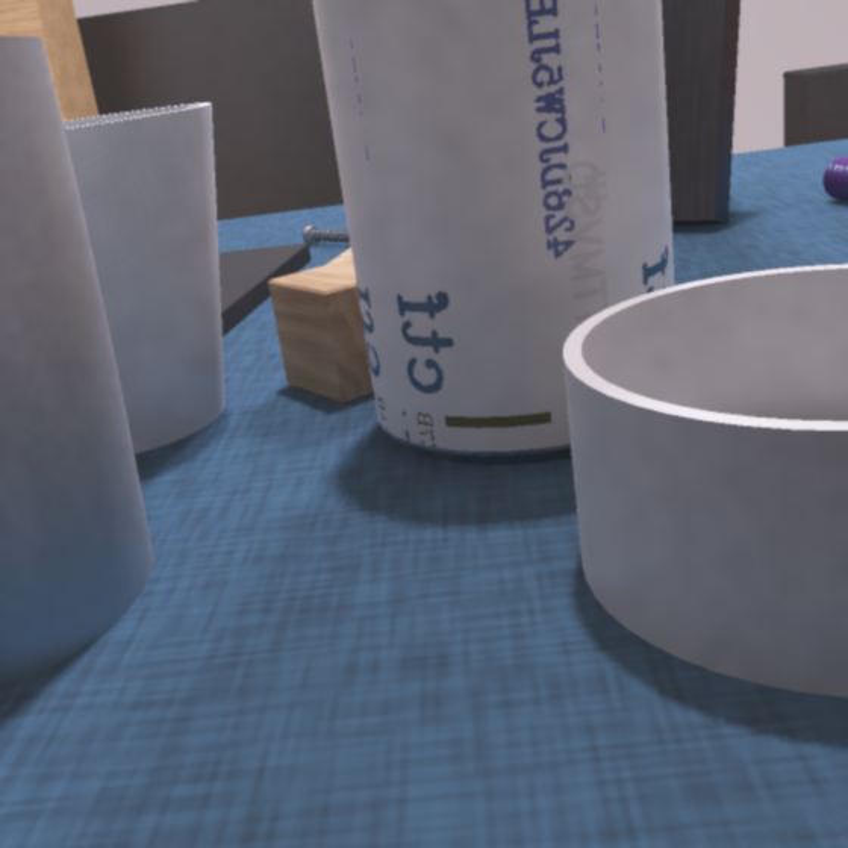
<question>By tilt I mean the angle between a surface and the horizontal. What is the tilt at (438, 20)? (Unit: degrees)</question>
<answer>90°</answer>
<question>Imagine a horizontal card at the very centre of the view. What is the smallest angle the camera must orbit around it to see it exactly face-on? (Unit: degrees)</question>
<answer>70°</answer>
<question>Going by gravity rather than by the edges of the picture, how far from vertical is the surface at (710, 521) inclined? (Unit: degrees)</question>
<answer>0°</answer>
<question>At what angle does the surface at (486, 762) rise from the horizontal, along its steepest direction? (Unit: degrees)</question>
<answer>0°</answer>
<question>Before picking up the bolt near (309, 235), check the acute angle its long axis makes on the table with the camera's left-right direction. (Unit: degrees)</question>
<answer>42°</answer>
